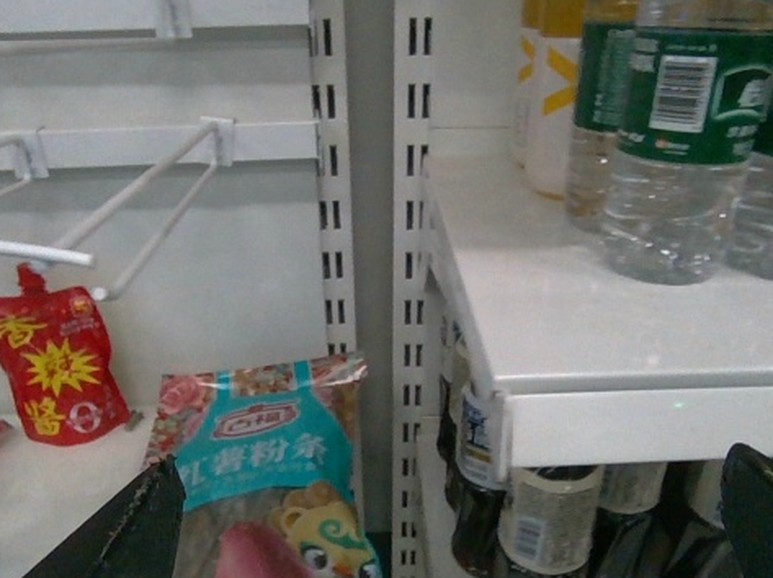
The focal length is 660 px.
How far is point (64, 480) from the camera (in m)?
0.563
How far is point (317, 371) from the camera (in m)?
0.628
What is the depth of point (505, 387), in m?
0.262
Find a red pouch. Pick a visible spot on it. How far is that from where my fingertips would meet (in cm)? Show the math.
Where the fingertips would meet: at (446, 489), depth ~ 10.0 cm
Red pouch: at (49, 340), depth ~ 56.4 cm
Ahead = object depth - fingertip depth = 56.4 - 10.0 = 46.4 cm
Right of the fingertips ~ -30.2 cm
Down from the fingertips ~ -2.4 cm
Total distance = sqrt(ahead**2 + right**2 + down**2) = sqrt(46.4**2 + (-30.2)**2 + (-2.4)**2) = 55.4 cm
